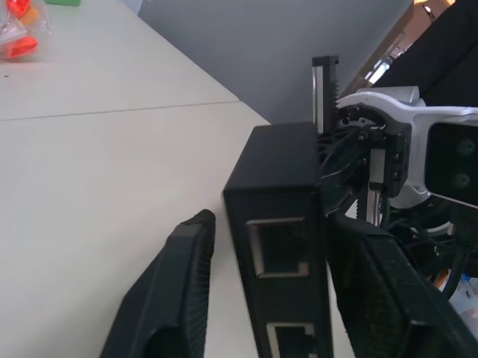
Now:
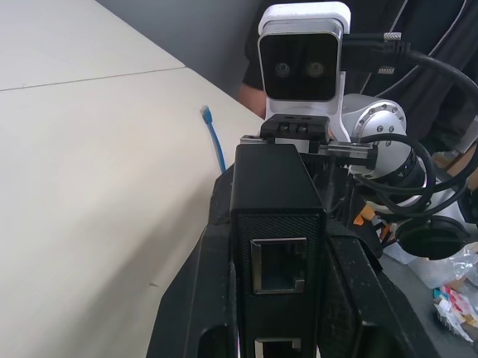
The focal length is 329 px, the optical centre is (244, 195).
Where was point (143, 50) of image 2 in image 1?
[203, 84]
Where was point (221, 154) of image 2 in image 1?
hidden
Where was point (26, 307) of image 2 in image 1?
[91, 314]
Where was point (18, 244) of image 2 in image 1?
[88, 254]
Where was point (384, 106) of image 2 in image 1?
moved
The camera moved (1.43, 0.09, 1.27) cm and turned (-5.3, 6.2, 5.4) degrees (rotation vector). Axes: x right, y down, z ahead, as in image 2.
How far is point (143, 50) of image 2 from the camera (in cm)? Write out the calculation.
Match in image 1: (203, 84)
Lens distortion: small
Without the rotation = (203, 84) rotated by (5.3, -6.2, -5.4) degrees = (152, 52)
Disparity in x = 152 - 143 = 9 px, too small to triangulate
Depth by eye ≈ 65.9 cm
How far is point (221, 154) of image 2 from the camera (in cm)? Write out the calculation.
Match in image 1: hidden, so can't triangulate
Depth by eye ≈ 47.6 cm
